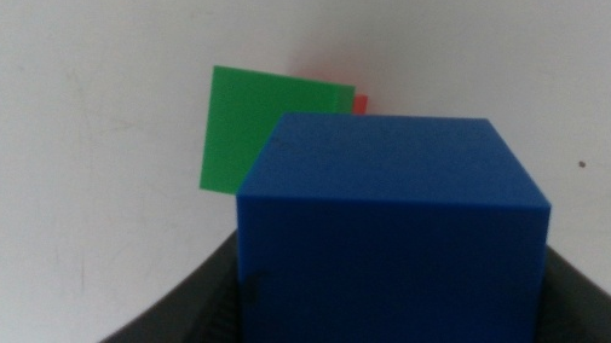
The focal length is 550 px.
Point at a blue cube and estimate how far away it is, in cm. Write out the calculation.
Position in the image: (395, 205)
Endpoints: (238, 228), (547, 228)
Apparent size = 547 - 238 = 309 px
Physical size ≈ 5.3 cm
Distance from the camera = focal length * physical size / apparent size = 550 * 5.3 / 309 = 9.4 cm
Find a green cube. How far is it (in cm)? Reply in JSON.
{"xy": [252, 94], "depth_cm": 21.8}
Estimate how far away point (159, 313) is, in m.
0.083
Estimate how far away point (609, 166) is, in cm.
28.9
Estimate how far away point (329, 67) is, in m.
0.305
